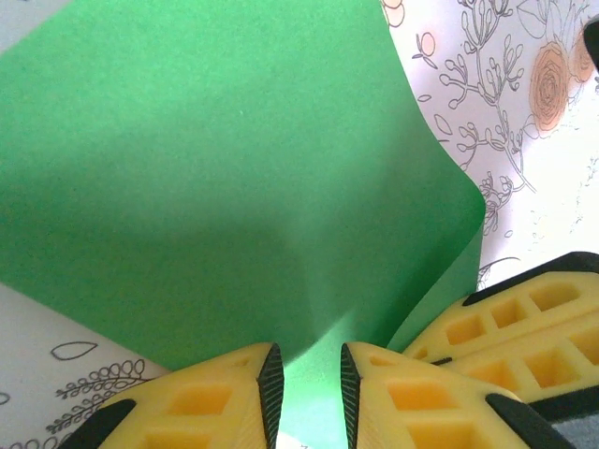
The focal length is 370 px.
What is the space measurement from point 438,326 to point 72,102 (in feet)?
0.345

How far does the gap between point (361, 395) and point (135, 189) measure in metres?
0.058

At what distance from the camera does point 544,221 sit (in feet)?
0.591

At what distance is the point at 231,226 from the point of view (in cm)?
8.3

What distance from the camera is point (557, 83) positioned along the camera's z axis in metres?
0.166

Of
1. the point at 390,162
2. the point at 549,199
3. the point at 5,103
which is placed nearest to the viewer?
the point at 5,103

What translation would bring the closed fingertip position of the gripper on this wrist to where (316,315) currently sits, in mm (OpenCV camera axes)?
(2, -9, 8)

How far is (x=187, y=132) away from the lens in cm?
7.4

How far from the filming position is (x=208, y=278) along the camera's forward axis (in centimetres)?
8.2

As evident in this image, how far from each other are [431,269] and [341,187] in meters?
0.054

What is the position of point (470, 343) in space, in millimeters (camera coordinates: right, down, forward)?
(44, 31, 95)

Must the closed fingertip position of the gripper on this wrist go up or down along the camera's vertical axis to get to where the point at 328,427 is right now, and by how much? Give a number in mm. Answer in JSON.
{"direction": "down", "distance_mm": 27}

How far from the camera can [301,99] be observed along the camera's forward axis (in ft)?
0.290

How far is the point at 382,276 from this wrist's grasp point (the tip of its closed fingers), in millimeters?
37

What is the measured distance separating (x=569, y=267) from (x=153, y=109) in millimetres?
113

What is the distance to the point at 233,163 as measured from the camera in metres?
0.081

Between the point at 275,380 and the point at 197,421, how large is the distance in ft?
0.104

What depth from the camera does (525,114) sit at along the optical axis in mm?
153

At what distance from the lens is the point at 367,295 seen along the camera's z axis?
114 mm

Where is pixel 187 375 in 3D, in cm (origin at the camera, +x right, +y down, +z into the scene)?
(-2.3, 3.0, 7.2)

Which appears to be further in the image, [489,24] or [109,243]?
[489,24]

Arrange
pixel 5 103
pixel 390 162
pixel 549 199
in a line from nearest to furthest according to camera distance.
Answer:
1. pixel 5 103
2. pixel 390 162
3. pixel 549 199

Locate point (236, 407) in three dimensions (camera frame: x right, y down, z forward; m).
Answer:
(-0.011, 0.031, 0.061)

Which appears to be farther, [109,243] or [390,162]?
[390,162]

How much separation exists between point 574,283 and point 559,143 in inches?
4.50

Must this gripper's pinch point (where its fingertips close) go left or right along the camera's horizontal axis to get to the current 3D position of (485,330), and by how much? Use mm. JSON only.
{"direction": "right", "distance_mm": 47}

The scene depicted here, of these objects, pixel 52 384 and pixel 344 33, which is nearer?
pixel 52 384
